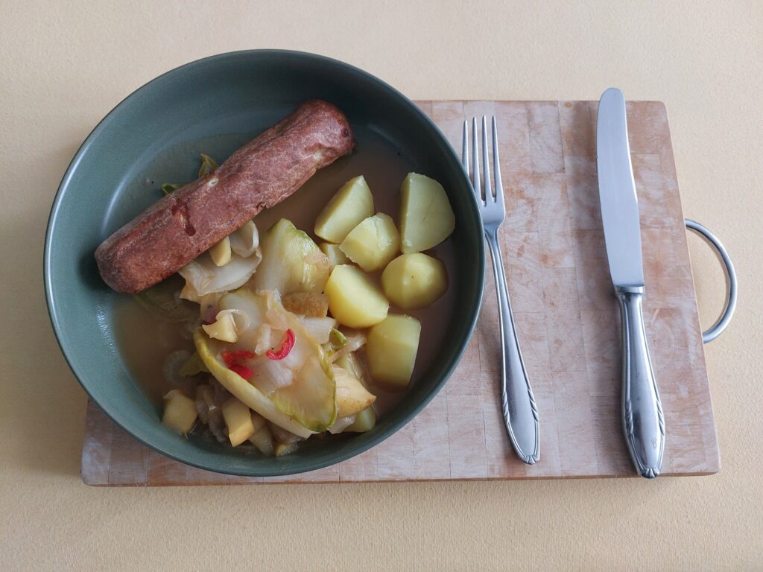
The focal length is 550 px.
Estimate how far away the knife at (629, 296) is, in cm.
32.8
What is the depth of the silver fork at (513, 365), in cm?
32.1
